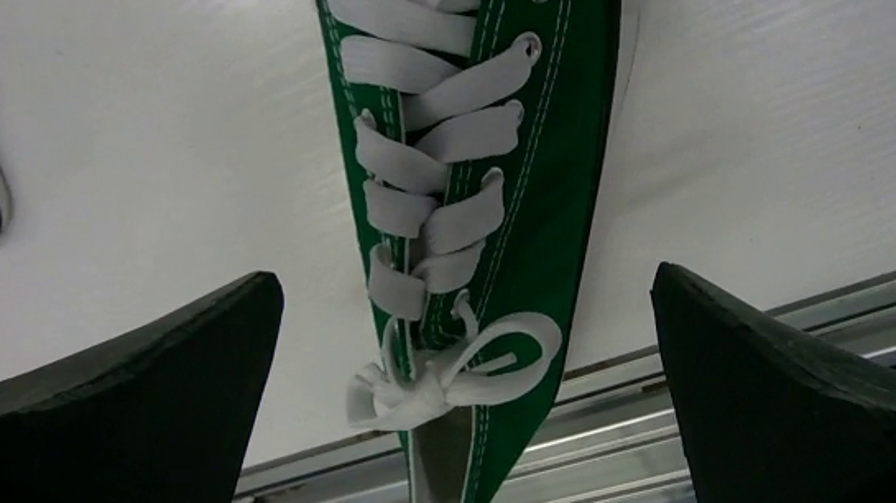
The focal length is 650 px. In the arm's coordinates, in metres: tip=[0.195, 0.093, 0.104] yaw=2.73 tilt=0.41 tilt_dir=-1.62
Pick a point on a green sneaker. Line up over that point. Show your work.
Green sneaker: pixel (497, 189)
Going straight down, the gripper lands at: (477, 244)
Gap right in the picture ~ 0.004 m
Gap up in the picture ~ 0.011 m
Picture right, in the arm's axes = (cos(yaw), sin(yaw)) = (cos(2.73), sin(2.73)) = (-0.916, 0.400)
Picture up, in the arm's axes = (-sin(yaw), cos(yaw)) = (-0.400, -0.916)
Move = gap right * picture right + gap up * picture up = 0.004 * (-0.916, 0.400) + 0.011 * (-0.400, -0.916) = (-0.008, -0.008) m
Target = tip + move = (0.195, 0.093) + (-0.008, -0.008) = (0.187, 0.085) m
Distance to move = sqrt((-0.008)**2 + (-0.008)**2) = 0.011 m
Lined up before the move (within 0.02 m)? 0.011 < 0.02, so yes
